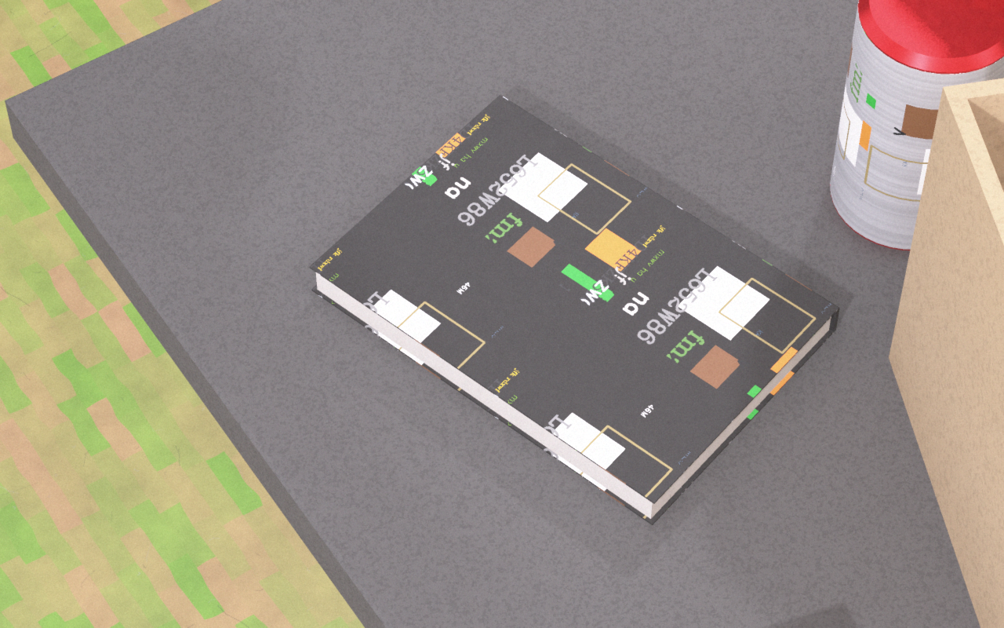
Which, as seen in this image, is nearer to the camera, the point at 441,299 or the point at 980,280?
the point at 980,280

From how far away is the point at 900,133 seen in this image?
1.079 meters

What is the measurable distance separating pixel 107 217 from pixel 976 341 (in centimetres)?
39.2

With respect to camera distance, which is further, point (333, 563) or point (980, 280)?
point (333, 563)

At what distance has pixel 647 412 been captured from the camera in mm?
1070

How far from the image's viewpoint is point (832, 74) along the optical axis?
3.944 ft

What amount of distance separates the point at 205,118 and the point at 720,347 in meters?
0.263

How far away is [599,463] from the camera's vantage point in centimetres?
105.6

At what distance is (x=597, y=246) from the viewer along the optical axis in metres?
1.121

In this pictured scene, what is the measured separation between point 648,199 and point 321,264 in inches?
5.63

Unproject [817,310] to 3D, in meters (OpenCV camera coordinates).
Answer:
(0.131, -0.001, 1.101)

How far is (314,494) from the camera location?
1.067 meters

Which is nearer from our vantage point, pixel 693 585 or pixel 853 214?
pixel 693 585

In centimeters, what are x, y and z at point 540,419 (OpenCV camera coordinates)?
(1.5, 4.3, 106.8)

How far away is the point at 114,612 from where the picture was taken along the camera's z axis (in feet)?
6.788

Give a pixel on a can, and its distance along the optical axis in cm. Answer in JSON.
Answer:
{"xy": [903, 104], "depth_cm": 106.5}

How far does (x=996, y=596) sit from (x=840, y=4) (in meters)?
0.339

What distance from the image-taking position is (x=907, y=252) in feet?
3.743
